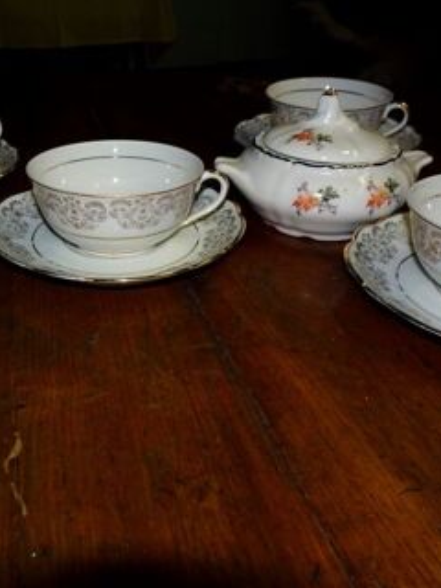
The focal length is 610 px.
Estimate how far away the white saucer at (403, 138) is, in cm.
50.2
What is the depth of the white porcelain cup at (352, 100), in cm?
49.2
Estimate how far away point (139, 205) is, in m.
0.33
